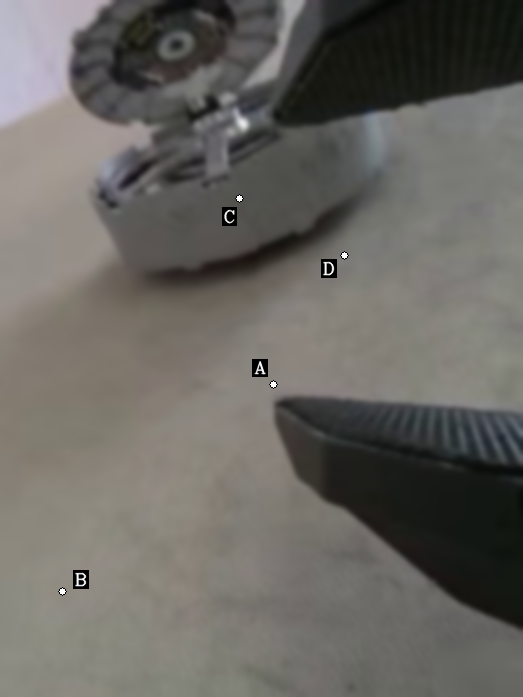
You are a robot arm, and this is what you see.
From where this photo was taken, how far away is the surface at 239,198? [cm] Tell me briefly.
21.8 cm.

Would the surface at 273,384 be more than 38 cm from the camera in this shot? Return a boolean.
false

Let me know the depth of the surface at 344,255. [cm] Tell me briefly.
Estimated at 20.9 cm.

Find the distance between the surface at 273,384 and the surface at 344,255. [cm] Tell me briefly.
It comes to 5.5 cm.

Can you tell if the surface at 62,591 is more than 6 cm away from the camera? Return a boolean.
true

